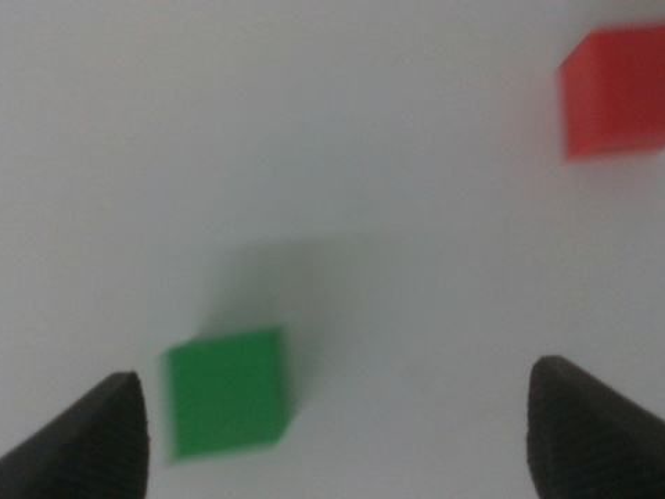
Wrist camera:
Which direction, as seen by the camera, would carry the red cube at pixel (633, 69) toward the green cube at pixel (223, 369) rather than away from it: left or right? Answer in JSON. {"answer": "left"}
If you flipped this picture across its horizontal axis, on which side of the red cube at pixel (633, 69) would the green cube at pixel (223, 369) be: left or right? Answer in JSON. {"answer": "left"}
